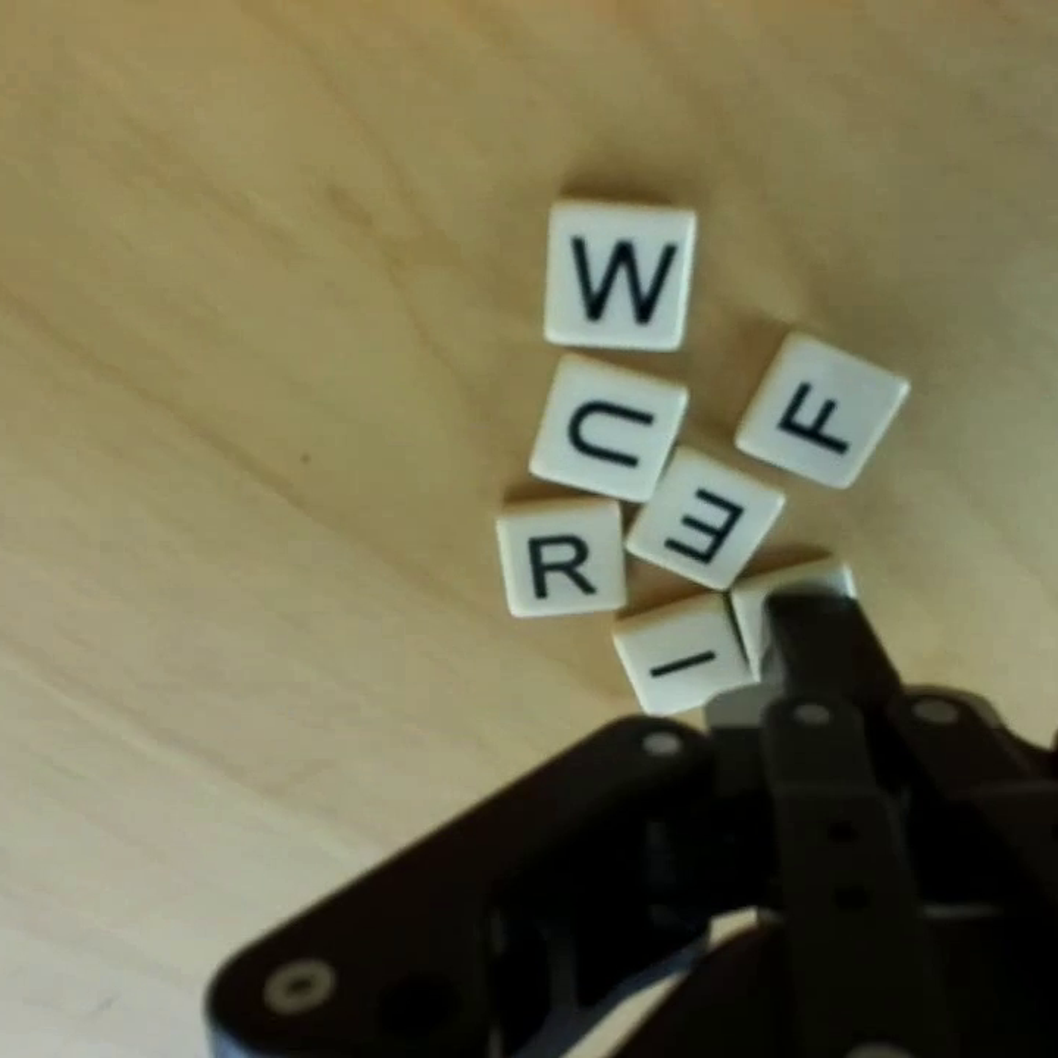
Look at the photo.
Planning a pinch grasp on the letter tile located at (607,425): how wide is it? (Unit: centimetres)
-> 1.9cm
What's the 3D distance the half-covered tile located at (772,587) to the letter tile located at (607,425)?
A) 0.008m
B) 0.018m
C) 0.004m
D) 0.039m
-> D
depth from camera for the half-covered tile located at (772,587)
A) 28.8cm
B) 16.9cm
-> B
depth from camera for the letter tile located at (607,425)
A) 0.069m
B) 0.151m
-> B
